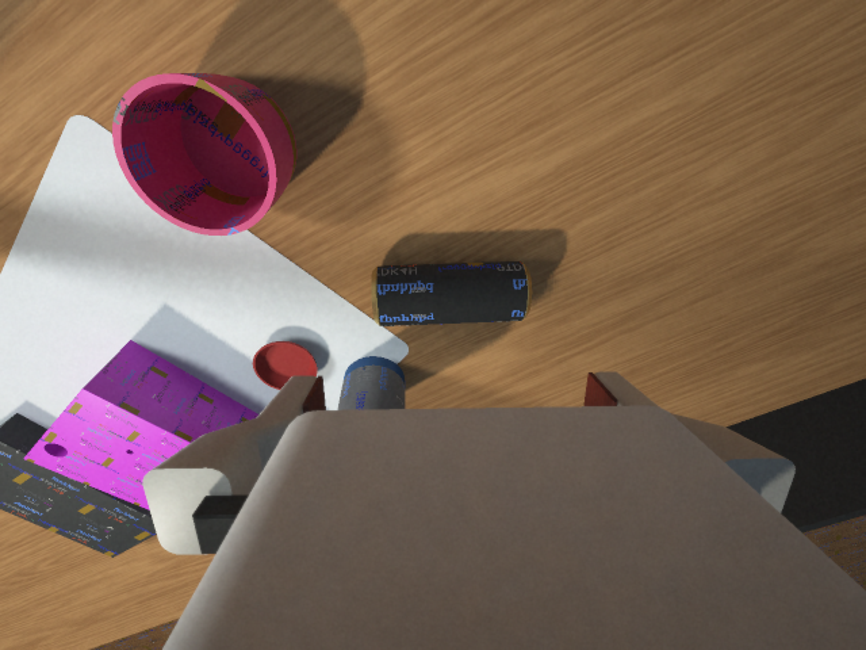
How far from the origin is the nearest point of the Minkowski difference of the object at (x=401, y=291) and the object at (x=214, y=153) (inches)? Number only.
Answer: 4
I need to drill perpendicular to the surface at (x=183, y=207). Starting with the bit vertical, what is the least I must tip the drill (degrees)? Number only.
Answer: 89
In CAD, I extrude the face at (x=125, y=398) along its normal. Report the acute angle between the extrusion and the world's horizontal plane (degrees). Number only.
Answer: 0
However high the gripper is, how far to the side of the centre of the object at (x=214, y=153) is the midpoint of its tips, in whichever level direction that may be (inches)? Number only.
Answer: 6
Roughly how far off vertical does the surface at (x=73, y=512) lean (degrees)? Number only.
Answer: 90
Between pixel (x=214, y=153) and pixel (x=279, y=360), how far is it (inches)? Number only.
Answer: 8
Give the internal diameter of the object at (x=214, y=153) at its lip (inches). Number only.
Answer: 3
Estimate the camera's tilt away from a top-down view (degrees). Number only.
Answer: 33
